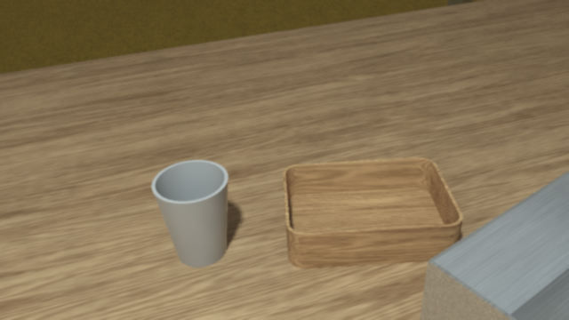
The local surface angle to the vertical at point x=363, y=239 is 0 deg.
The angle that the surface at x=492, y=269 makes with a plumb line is 0 deg.
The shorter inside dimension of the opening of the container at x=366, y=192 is 10 cm.
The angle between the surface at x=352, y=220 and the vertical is 90 deg.
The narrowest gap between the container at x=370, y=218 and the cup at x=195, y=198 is 5 cm.
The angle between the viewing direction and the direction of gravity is 57 deg.
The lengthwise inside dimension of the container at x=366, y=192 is 15 cm.
